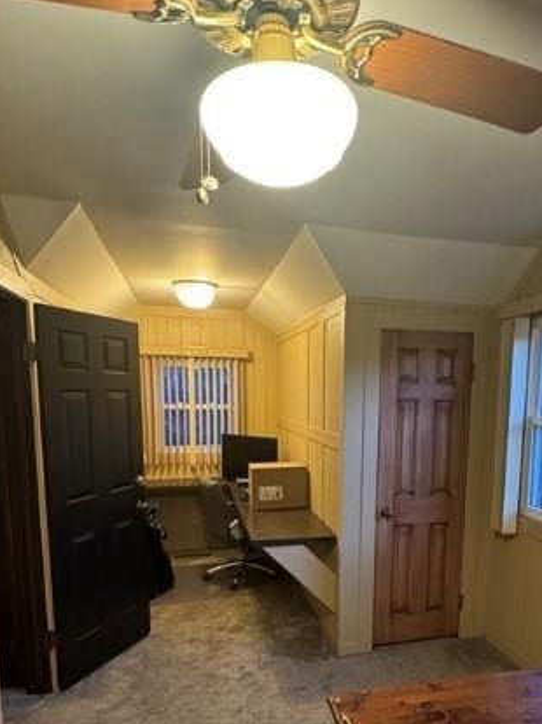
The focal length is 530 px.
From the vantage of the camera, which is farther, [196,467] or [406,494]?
[196,467]

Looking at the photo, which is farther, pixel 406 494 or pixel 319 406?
pixel 319 406

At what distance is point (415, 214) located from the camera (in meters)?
2.54

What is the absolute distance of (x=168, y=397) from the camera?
547 centimetres

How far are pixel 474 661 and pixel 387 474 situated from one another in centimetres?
127

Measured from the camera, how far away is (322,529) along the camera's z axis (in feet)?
10.6

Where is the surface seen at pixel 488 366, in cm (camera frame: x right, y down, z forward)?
(138, 5, 323)

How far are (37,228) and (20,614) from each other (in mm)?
1930

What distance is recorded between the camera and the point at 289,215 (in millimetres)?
2696

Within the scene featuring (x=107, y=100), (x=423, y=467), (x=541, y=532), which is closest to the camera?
(x=107, y=100)

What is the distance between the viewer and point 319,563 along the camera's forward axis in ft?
10.7

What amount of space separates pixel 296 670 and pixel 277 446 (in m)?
2.37

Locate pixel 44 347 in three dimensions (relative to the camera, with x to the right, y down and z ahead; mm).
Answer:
(-1108, -21, 2928)

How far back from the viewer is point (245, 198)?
2.53 m

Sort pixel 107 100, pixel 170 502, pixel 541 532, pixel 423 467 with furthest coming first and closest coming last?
pixel 170 502 → pixel 423 467 → pixel 541 532 → pixel 107 100

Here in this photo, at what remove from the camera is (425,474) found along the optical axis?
3.14 m

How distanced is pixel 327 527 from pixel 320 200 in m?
1.90

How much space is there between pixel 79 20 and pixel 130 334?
222cm

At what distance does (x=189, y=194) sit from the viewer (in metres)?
2.50

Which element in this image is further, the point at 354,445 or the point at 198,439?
the point at 198,439

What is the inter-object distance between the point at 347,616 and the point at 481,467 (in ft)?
4.16

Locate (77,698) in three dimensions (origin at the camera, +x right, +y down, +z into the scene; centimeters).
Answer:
(-101, 178, 264)

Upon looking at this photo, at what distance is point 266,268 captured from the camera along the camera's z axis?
3.78 m
